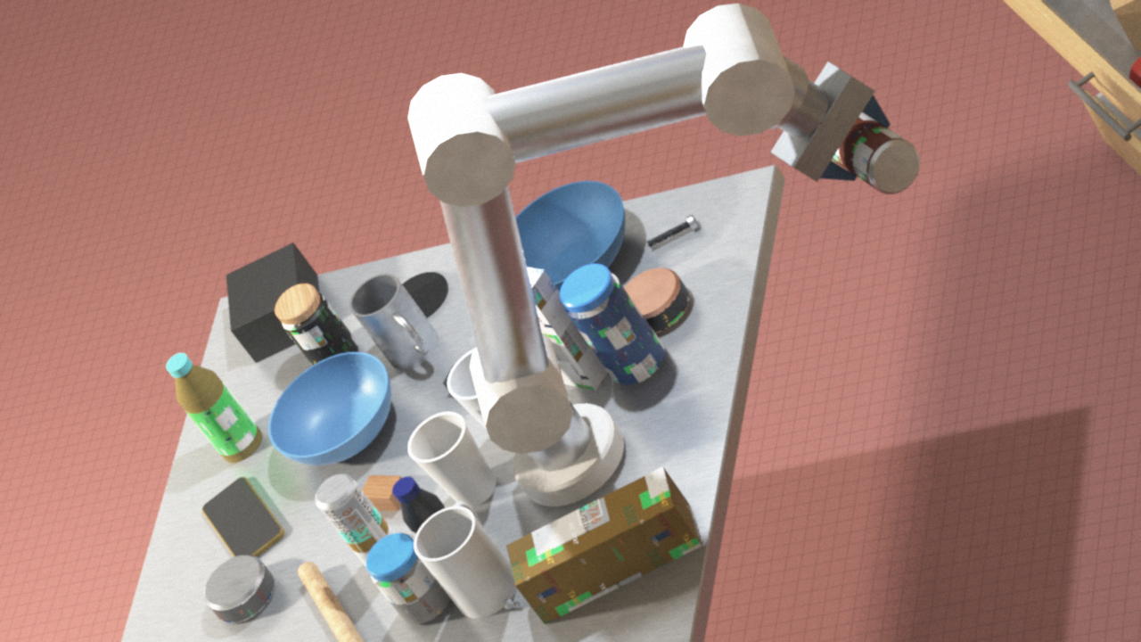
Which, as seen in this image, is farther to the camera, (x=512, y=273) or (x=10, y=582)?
(x=10, y=582)

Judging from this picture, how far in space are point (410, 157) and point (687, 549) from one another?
198.5 cm

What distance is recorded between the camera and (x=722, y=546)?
585.9cm

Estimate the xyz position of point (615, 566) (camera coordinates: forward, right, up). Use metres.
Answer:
(4.922, 0.052, -0.283)

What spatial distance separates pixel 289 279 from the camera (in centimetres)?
552.6

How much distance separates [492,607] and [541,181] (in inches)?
66.20

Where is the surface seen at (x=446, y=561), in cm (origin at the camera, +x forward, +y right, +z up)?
(495.2, -14.4, -27.9)

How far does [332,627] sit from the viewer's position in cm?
510.2

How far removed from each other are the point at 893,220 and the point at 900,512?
0.571 metres

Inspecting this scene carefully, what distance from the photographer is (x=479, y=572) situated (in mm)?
4975

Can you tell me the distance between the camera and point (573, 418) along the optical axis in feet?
16.592

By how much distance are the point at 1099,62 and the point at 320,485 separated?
1.178 meters

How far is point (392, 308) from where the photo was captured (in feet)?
17.494

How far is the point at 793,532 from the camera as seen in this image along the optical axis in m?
5.810

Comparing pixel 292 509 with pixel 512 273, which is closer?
pixel 512 273

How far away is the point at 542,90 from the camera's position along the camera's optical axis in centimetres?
477.7

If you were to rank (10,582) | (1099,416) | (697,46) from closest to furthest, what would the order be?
(697,46)
(1099,416)
(10,582)
